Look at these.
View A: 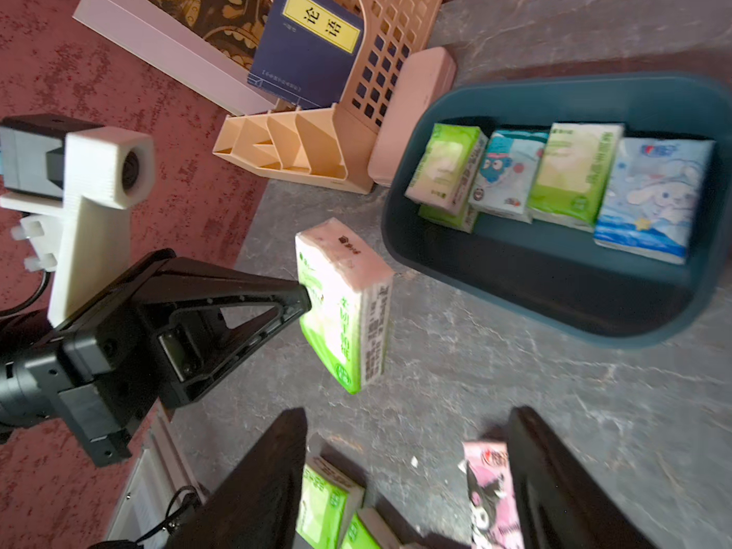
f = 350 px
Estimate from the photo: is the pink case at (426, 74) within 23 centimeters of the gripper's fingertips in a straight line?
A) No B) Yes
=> A) No
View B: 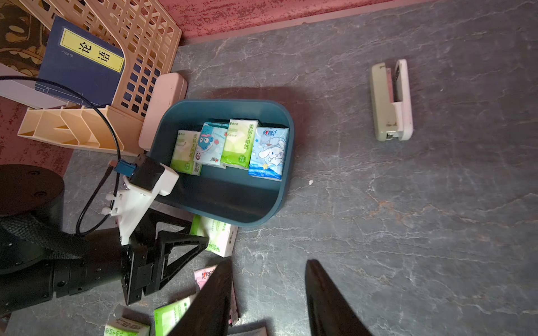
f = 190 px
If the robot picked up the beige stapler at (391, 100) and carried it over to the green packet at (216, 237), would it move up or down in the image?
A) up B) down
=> B) down
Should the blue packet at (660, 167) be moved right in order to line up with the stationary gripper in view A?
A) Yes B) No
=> B) No
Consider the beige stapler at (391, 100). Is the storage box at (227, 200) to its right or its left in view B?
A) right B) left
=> B) left
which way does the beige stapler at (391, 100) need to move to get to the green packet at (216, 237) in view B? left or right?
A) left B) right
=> A) left
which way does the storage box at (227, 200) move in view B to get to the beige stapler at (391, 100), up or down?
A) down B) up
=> B) up
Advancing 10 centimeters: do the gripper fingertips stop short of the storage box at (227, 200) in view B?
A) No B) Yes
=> B) Yes
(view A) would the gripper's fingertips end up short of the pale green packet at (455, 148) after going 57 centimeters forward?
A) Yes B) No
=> B) No
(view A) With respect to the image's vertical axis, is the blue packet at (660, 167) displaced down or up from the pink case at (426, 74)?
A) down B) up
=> A) down
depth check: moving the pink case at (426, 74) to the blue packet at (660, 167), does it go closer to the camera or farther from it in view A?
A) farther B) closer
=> B) closer
